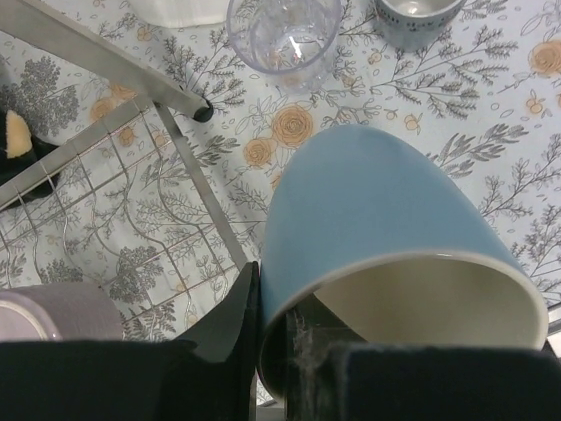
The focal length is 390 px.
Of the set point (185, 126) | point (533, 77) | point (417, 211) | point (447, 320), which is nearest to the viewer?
point (417, 211)

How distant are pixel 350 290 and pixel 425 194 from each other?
6.7 cm

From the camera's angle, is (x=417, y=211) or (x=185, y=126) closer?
(x=417, y=211)

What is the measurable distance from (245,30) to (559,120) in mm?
274

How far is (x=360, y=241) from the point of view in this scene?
0.095 meters

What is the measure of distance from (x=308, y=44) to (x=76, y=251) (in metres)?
0.322

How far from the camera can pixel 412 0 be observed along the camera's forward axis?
13.81 inches

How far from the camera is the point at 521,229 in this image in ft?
1.095

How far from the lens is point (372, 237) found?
9.5cm

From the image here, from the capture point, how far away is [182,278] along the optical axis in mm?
395

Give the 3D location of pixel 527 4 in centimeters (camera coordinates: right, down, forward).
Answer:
(20.8, -17.3, 33.5)

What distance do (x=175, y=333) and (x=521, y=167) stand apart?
35.8cm

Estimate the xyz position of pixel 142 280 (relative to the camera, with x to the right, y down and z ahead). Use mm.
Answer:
(-144, 73, 404)

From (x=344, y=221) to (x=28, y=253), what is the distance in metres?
0.448

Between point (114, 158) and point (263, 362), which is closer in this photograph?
point (263, 362)

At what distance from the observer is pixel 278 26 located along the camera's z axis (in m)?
0.375

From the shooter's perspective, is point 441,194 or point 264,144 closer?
point 441,194

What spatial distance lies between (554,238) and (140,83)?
0.357 m

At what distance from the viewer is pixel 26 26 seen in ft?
0.642

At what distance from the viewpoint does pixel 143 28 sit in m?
0.405

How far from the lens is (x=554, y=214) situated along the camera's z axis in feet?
1.079

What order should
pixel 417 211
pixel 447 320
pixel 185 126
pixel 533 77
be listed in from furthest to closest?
1. pixel 185 126
2. pixel 533 77
3. pixel 447 320
4. pixel 417 211

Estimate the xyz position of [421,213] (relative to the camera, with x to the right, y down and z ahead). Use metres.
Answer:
(0.036, 0.001, 0.101)
